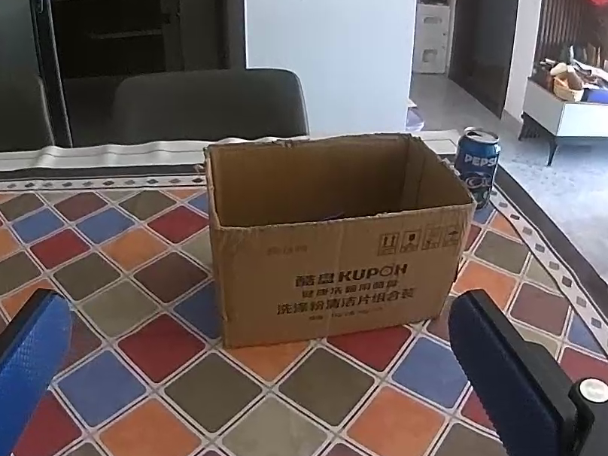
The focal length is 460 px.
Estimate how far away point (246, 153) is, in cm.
48.2
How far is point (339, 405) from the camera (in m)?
0.363
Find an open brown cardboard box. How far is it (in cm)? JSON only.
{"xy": [341, 244], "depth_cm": 37.0}
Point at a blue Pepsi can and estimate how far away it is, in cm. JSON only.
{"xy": [479, 169], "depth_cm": 58.7}
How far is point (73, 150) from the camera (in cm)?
82.9
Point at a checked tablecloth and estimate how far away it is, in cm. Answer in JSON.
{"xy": [191, 439], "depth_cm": 33.4}
